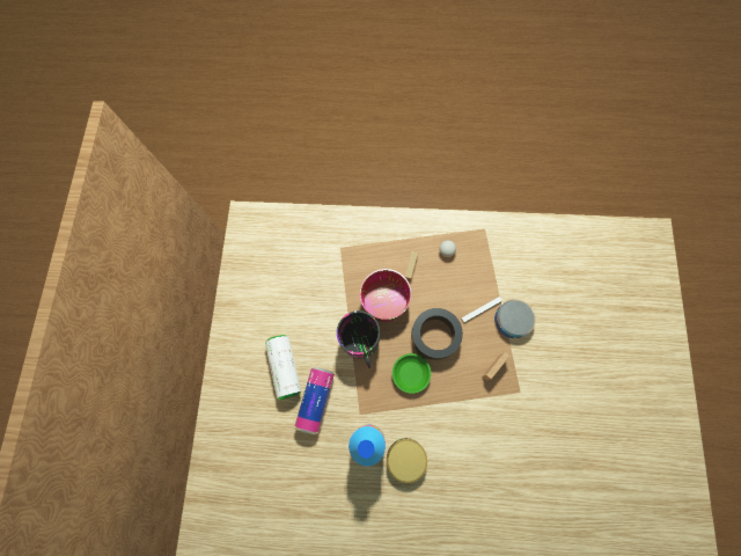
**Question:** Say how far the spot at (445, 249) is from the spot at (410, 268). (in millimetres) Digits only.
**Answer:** 92

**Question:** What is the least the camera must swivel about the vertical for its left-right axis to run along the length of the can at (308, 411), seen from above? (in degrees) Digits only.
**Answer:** 75

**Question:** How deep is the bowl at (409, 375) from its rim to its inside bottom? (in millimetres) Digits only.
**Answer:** 16

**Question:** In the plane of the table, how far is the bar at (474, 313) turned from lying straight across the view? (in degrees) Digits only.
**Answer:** 29

